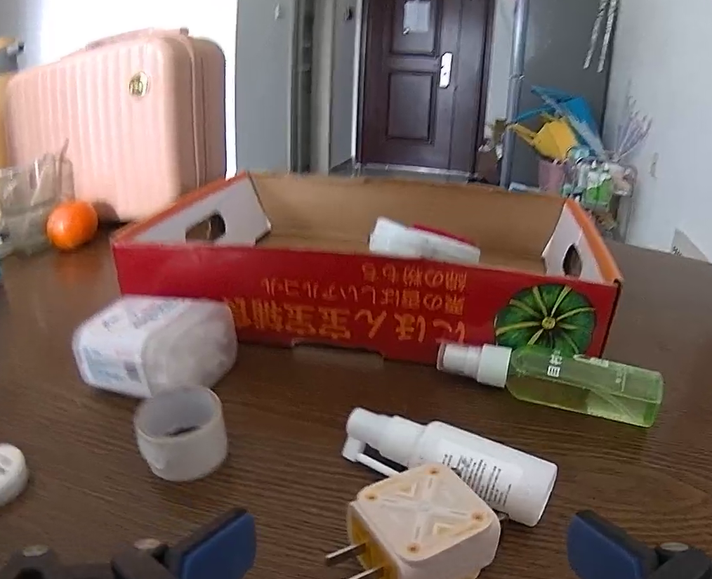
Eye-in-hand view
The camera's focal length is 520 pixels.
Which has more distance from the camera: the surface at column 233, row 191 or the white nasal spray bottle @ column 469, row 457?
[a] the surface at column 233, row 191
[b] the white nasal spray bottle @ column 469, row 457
[a]
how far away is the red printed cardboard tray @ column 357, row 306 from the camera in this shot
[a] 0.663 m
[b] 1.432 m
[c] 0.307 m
[c]
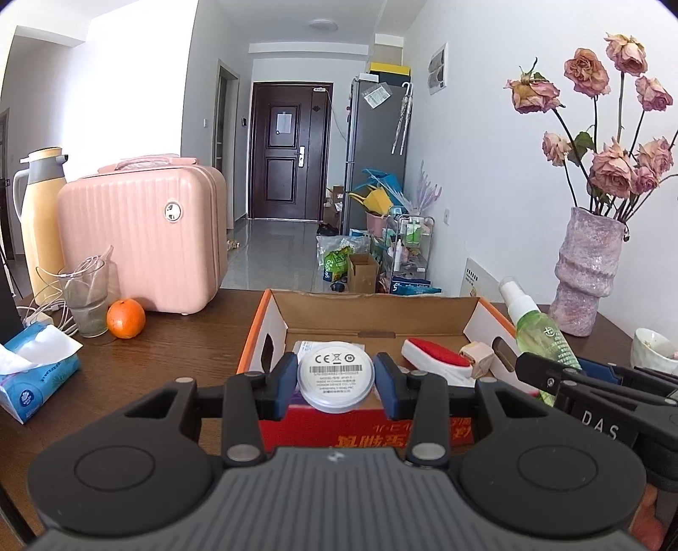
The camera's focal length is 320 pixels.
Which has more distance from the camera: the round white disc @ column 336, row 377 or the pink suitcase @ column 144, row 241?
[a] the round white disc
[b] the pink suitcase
[b]
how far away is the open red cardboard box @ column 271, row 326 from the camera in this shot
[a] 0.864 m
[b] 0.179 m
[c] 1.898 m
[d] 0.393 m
[d]
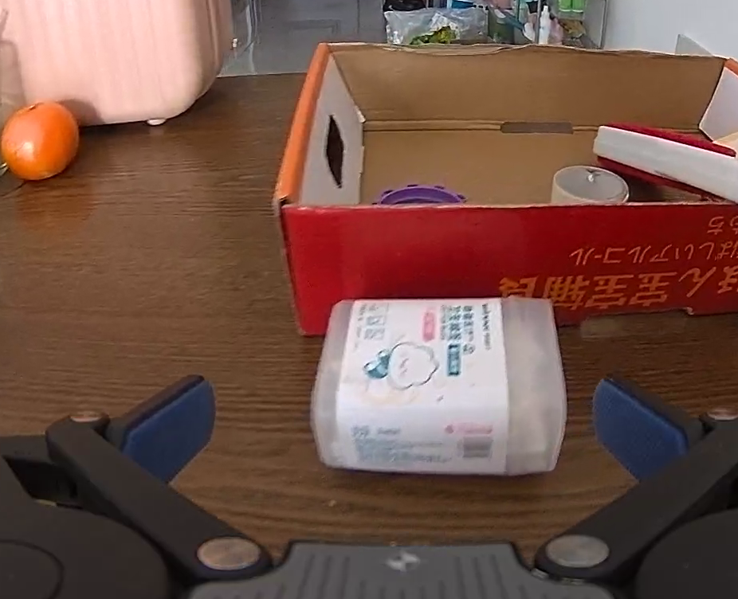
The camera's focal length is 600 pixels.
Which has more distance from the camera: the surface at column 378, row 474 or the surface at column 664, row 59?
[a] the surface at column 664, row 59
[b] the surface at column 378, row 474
[a]
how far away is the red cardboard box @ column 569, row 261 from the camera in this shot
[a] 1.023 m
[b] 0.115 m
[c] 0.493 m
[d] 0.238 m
[d]
